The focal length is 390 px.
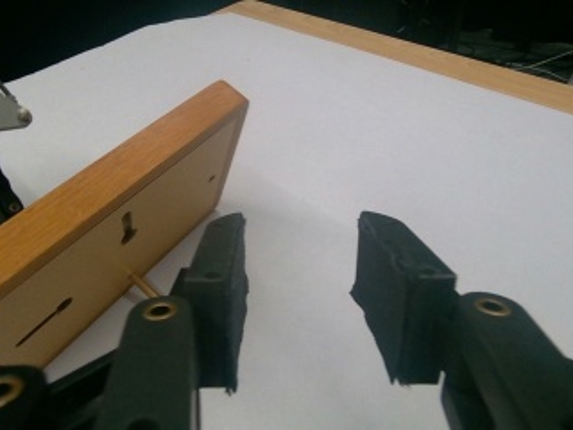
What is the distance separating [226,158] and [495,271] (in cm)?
18.4

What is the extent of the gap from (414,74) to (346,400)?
350 mm

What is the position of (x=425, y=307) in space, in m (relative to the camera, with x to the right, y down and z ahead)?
(0.026, 0.017, 0.073)

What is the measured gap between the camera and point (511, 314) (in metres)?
0.066

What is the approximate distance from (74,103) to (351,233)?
0.343 metres

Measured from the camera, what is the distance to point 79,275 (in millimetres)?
174

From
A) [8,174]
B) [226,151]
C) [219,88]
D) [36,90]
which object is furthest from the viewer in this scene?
[36,90]

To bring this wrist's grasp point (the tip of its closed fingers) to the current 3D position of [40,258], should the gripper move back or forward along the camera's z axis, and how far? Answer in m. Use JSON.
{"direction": "forward", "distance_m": 0.025}

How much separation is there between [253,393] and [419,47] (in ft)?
1.532

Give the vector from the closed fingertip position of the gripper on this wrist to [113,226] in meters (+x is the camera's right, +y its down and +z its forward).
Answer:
(-0.081, -0.001, 0.058)

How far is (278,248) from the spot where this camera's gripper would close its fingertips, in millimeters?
161

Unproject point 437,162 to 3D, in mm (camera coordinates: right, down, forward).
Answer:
(124, -44, 326)

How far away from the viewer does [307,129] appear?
367 mm

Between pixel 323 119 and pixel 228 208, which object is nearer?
pixel 228 208

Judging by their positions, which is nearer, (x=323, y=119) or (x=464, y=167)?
(x=464, y=167)

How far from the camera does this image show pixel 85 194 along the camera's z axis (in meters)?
0.151

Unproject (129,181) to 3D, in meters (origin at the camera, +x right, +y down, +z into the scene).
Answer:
(-0.066, -0.014, 0.161)

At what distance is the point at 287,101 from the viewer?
40.2 cm

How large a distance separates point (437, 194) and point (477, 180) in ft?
0.121

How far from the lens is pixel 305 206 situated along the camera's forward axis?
11.74 inches

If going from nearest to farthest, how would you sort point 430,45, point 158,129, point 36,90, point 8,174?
point 158,129 → point 8,174 → point 36,90 → point 430,45

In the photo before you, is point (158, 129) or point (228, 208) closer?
point (158, 129)

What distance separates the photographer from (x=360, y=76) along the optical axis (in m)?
0.428

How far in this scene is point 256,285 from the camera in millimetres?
252

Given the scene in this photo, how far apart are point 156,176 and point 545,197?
0.905 ft

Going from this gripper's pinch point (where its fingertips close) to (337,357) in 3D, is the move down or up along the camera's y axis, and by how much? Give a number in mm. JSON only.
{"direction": "down", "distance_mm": 73}

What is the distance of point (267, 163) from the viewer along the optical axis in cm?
33.6
